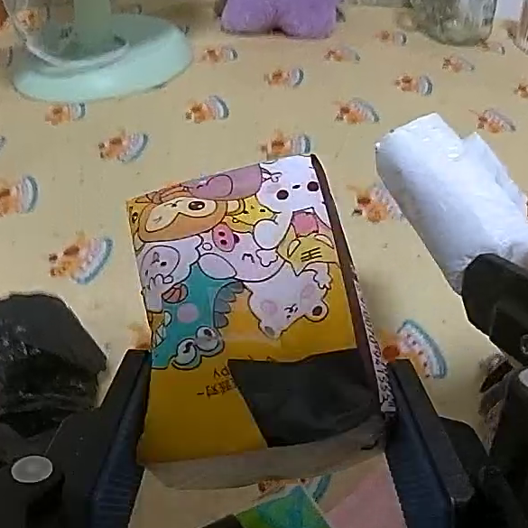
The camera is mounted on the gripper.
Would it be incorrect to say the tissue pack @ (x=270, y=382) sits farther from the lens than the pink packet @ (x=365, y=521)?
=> yes
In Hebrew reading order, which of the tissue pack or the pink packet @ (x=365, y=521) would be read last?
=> the tissue pack
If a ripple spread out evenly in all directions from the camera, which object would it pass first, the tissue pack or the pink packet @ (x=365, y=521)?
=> the tissue pack
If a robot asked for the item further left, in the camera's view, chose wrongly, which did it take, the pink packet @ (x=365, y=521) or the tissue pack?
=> the pink packet
